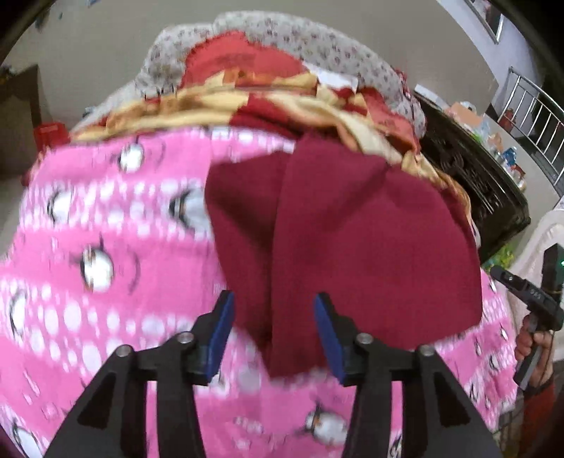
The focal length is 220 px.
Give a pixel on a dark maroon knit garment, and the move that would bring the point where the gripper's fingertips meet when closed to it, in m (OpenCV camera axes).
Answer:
[352, 229], offset (0.082, -0.046, 0.080)

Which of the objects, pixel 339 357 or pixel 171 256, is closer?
pixel 339 357

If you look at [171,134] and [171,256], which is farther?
[171,134]

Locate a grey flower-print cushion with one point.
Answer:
[317, 38]

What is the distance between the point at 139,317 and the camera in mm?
142

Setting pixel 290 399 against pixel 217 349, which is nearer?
pixel 217 349

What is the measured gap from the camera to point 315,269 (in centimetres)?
18.2

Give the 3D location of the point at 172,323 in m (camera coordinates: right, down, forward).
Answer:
(-0.081, 0.067, 0.153)

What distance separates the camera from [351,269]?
19.2 centimetres

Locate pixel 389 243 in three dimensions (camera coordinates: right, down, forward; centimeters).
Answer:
(12.6, 0.3, 21.0)

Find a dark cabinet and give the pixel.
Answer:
(472, 190)

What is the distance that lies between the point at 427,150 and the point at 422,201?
1.164 metres

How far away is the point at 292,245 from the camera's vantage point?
0.178 meters

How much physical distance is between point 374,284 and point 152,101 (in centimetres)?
49.9

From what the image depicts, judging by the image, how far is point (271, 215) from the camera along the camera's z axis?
18.6 cm

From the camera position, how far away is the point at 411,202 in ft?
0.809

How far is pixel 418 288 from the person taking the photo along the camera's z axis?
0.191 metres

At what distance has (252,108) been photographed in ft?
0.866

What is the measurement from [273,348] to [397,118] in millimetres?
1011

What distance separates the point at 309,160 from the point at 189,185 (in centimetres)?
12.8
